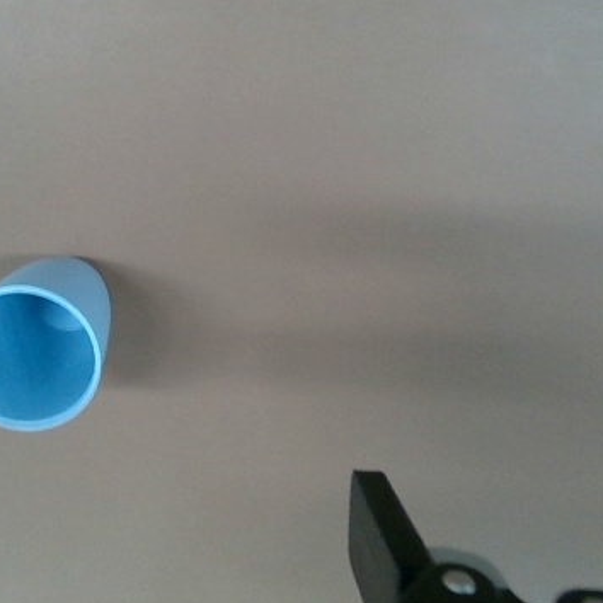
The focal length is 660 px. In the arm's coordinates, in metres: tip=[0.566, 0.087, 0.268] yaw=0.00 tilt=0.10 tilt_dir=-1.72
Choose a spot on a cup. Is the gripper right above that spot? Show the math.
Cup: pixel (29, 348)
Spot straight below the gripper: (191, 248)
Error right in the image ≈ -0.099 m
Error up in the image ≈ -0.054 m
Image right, in the arm's axes = (cos(yaw), sin(yaw)) = (cos(0.00), sin(0.00)) = (1.000, 0.000)
Image up, in the arm's axes = (-sin(yaw), cos(yaw)) = (0.000, 1.000)
Move = error right · image right + error up · image up = -0.099 · (1.000, 0.000) + (-0.054) · (0.000, 1.000) = (-0.099, -0.054) m
Goal = tip + move = (0.566, 0.087) + (-0.099, -0.054) = (0.467, 0.033) m
Distance to move = √((-0.099)² + (-0.054)²) = 0.113 m
Lined up (within 0.02 m)? 0.113 ≥ 0.02, so no
